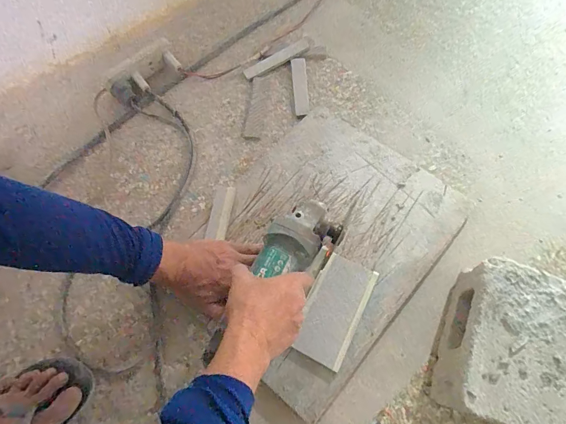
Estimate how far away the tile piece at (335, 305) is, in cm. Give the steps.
Edge pixels: (354, 262), (312, 359)
Actual size ≈ 15.3 cm
Size in the image = sqrt((354 - 312)^2 + (359 - 262)^2) = 106 px
Focal length ≈ 330 px
Depth = focal length * actual size / size in the image = 330 * 15.3 / 106 = 47.6 cm
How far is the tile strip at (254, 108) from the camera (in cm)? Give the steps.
Edge pixels: (260, 77), (250, 139)
Actual size ≈ 12.6 cm
Size in the image = sqrt((260 - 250)^2 + (139 - 77)^2) = 63 px
Depth = focal length * actual size / size in the image = 330 * 12.6 / 63 = 66.0 cm
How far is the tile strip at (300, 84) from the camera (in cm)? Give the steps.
Edge pixels: (297, 58), (302, 117)
Actual size ≈ 12.1 cm
Size in the image = sqrt((302 - 297)^2 + (117 - 58)^2) = 59 px
Depth = focal length * actual size / size in the image = 330 * 12.1 / 59 = 67.7 cm
